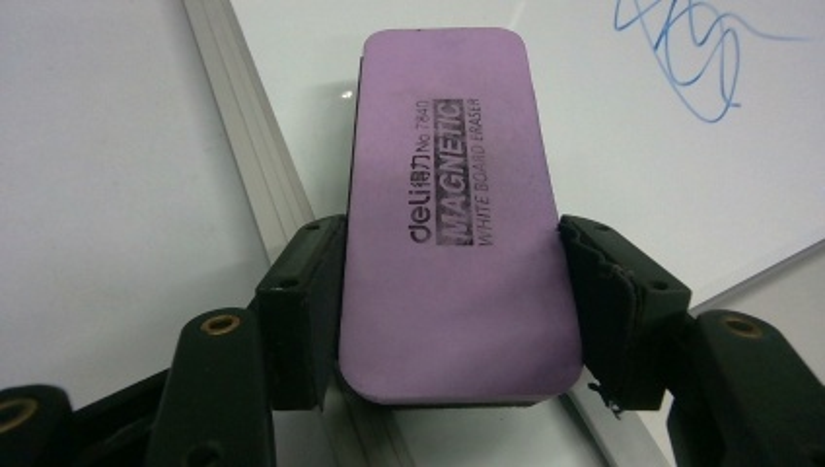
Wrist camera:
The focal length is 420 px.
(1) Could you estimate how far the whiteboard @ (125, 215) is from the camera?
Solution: 0.132m.
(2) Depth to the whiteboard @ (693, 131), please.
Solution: 0.187m.
